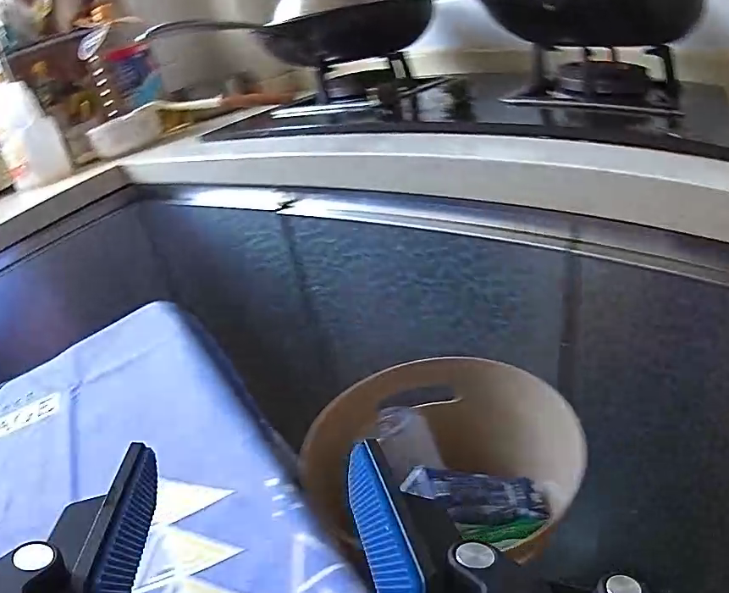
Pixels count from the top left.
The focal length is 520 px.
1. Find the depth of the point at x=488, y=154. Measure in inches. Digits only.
17.7
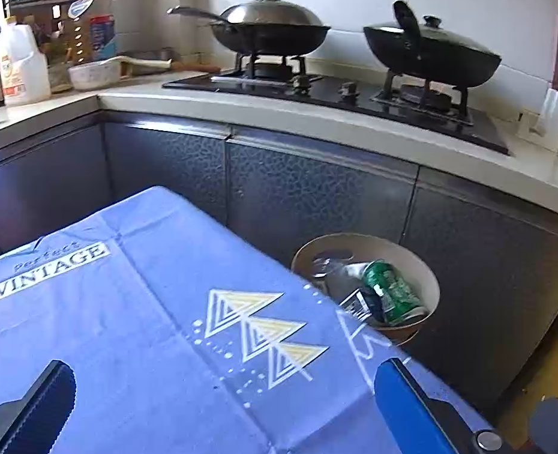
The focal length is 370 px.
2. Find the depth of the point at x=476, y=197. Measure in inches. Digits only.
22.0
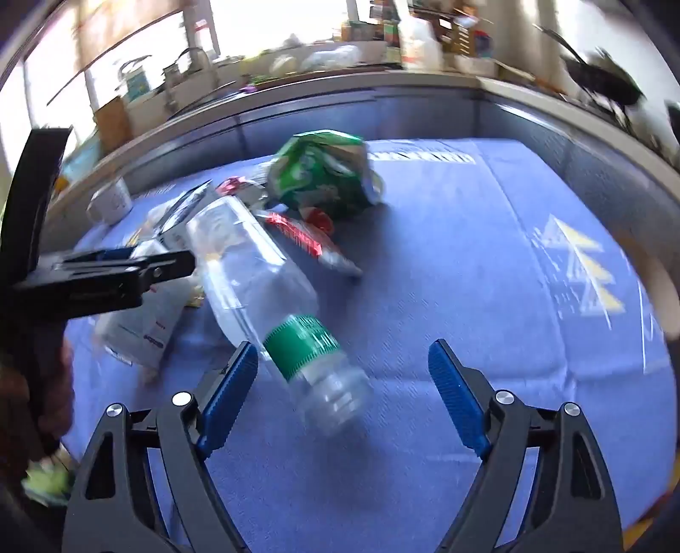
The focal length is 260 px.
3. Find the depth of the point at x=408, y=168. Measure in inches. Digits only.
13.1
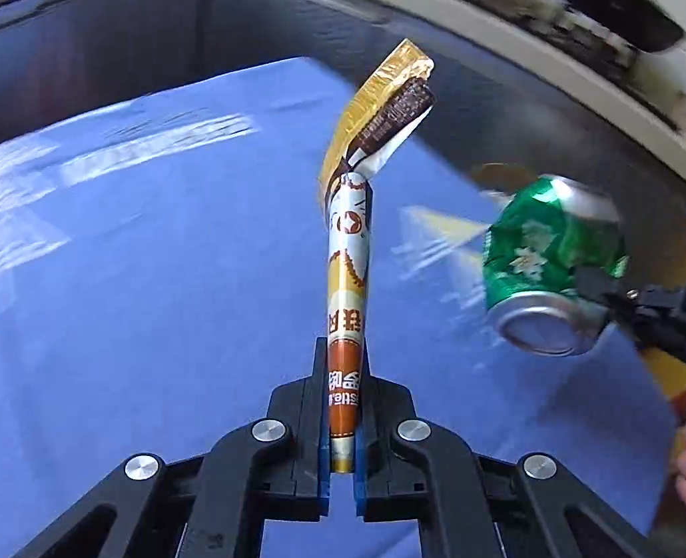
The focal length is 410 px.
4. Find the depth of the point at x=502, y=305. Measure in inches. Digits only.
9.0
